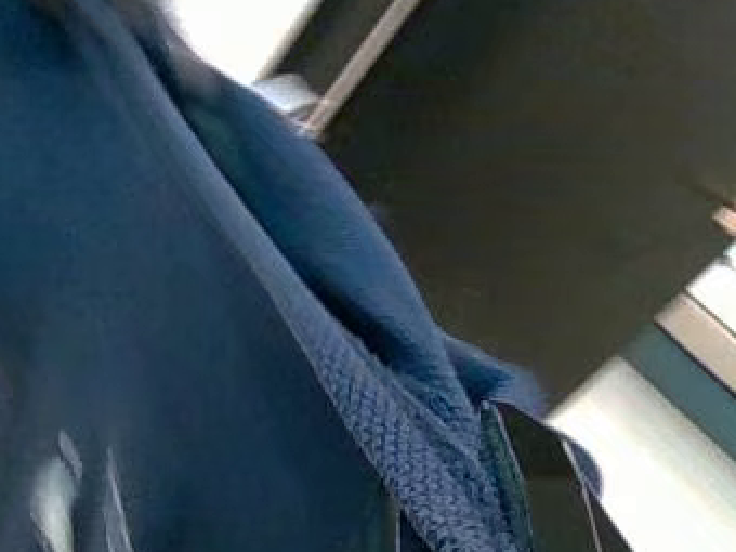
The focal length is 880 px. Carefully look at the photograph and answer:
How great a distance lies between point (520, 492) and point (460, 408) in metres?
0.013

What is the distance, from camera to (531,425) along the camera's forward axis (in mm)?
95

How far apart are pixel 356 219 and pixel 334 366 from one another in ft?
0.120

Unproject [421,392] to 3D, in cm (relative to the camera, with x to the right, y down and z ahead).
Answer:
(0.6, 1.3, 9.7)

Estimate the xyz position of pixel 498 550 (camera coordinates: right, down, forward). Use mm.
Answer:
(12, 24, 76)

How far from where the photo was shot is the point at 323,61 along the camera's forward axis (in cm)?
87.1

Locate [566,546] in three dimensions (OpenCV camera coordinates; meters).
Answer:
(0.018, 0.025, 0.078)

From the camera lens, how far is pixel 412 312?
0.366ft

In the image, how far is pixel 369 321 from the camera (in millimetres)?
109

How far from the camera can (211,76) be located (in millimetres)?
145

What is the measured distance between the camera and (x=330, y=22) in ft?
2.815

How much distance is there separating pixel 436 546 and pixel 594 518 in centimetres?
1.8

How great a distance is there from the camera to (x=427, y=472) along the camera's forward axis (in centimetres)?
8.2

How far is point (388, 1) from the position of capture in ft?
2.772

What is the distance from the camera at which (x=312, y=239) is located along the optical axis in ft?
0.395
